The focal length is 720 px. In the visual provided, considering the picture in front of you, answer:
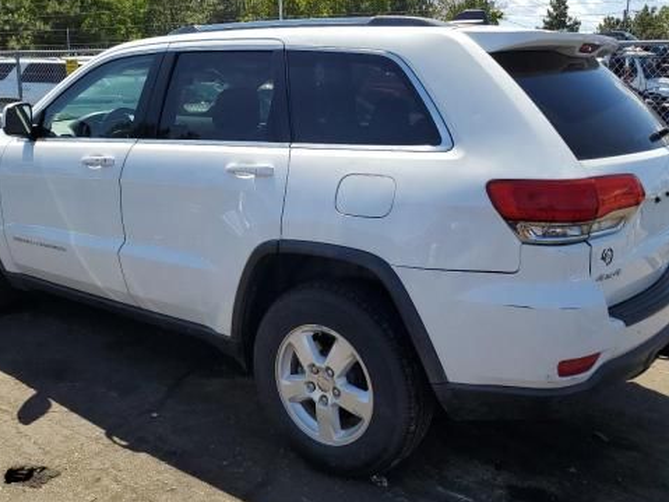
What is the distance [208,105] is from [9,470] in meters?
1.90

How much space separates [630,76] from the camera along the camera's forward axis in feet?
32.5

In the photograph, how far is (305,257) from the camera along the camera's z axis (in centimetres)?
309

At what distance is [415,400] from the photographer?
2.85 m

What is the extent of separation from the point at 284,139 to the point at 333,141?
0.86ft

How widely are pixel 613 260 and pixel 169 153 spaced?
2068 mm

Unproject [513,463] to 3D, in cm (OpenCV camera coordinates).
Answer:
(80, 95, 330)

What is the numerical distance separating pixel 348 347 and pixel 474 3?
245 feet

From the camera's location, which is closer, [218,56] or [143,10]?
[218,56]

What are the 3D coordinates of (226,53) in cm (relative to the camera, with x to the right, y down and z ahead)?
(-52, -96, 348)

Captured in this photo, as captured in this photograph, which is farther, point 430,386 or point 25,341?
point 25,341

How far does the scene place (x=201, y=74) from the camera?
3.57m

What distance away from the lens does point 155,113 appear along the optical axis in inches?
145

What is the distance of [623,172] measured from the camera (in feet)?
8.87

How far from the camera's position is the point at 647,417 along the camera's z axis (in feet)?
12.3

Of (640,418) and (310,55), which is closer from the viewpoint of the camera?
(310,55)

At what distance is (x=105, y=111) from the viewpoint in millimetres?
4072

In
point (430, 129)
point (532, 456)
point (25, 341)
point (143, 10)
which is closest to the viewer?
point (430, 129)

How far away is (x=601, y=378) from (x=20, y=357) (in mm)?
3336

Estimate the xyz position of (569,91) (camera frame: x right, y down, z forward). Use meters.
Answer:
(0.94, -0.64, 2.91)

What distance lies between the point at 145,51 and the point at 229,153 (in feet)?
3.20

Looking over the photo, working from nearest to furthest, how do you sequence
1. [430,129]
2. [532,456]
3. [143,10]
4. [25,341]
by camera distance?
[430,129] < [532,456] < [25,341] < [143,10]

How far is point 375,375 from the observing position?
9.37 ft
